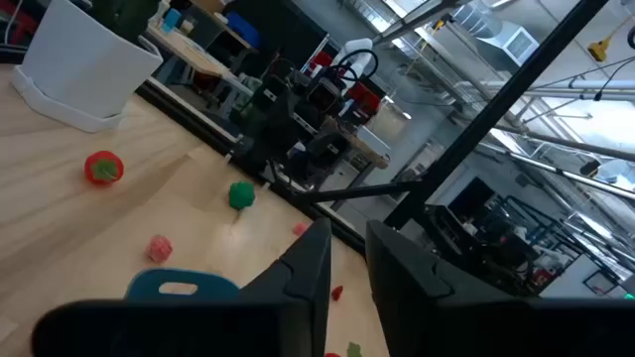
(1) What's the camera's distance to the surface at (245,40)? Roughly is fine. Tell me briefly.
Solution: 3.7 m or so.
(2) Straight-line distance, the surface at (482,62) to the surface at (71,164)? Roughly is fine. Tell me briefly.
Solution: 4.9 m or so.
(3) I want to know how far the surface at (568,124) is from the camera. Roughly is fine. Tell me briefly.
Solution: Looks like 4.2 m.
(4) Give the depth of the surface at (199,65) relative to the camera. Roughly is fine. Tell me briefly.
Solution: About 2.0 m.
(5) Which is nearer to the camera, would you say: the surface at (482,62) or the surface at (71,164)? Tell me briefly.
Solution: That's the surface at (71,164).
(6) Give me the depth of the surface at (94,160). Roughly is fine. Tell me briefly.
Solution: It's 0.4 m away.
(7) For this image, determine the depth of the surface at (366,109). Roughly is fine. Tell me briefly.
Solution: About 4.0 m from the camera.
